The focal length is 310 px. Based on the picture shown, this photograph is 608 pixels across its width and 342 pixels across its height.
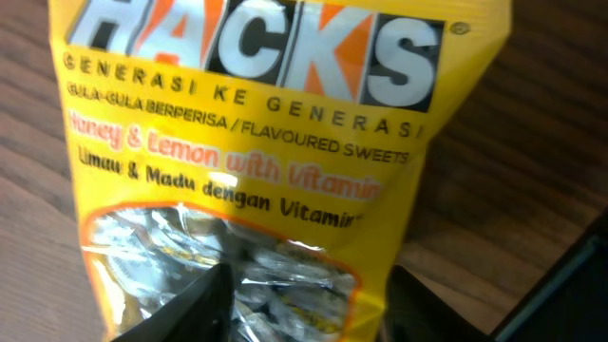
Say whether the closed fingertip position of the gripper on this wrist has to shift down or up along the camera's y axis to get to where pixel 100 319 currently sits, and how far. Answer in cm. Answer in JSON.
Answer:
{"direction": "down", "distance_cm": 3.3}

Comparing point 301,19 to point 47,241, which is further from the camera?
point 47,241

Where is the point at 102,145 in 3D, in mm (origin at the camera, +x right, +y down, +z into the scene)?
(-51, -6, 76)

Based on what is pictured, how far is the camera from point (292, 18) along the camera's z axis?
2.83 inches

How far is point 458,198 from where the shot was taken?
0.326 ft

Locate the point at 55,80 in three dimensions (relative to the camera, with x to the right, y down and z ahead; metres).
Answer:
(-0.084, -0.031, 0.103)

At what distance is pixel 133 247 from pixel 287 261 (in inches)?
1.73

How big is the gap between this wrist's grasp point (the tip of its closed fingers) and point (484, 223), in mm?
62

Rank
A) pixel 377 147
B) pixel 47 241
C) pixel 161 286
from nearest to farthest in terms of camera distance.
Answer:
pixel 377 147, pixel 161 286, pixel 47 241

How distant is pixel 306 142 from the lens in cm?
7.0

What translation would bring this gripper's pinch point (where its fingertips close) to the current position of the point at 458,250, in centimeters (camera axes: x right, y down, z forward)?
(5.3, -0.7, 1.0)

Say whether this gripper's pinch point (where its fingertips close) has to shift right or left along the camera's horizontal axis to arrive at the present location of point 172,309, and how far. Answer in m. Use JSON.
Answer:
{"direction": "left", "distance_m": 0.027}

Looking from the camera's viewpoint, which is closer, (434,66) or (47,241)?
(434,66)

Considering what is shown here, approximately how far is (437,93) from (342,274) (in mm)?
51

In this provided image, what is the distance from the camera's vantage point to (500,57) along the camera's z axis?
0.085m

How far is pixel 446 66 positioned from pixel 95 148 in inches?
3.41

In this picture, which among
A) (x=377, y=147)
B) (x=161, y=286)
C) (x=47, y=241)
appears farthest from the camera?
(x=47, y=241)

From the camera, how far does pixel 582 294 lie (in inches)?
3.70

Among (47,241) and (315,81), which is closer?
(315,81)

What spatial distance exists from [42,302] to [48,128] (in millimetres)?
84

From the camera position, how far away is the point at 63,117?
0.106m

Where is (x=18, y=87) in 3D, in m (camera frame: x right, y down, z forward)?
(-0.099, -0.029, 0.105)

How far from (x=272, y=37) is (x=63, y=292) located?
0.470ft

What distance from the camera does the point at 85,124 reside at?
0.077 meters

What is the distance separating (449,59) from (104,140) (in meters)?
0.084

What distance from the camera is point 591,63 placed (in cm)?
8.3

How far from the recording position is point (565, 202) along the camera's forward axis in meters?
0.095
